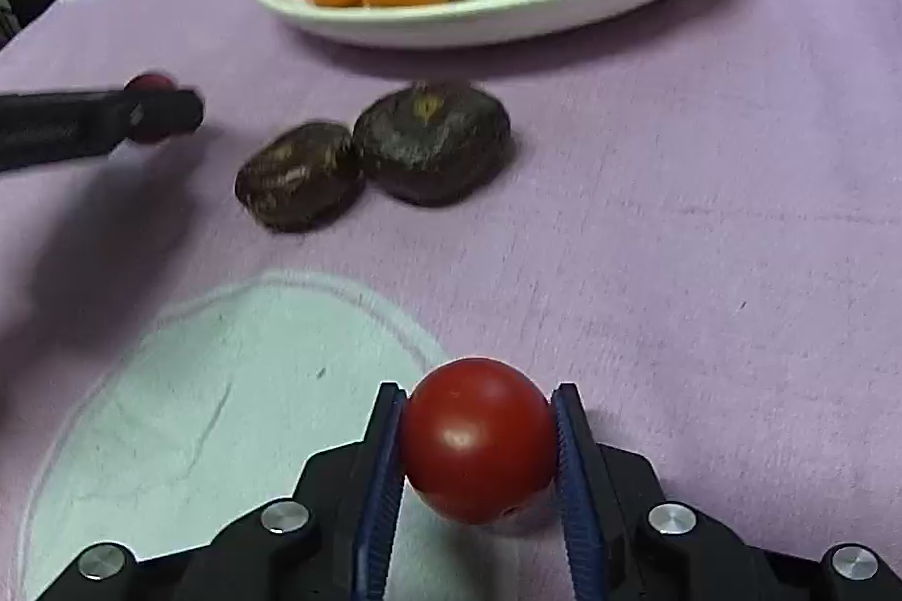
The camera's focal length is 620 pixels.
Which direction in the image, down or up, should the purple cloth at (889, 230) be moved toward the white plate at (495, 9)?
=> up
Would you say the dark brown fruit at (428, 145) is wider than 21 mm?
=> yes
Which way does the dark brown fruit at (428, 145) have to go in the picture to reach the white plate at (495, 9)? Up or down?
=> up
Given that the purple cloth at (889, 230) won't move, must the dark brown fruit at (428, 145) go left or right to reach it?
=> right
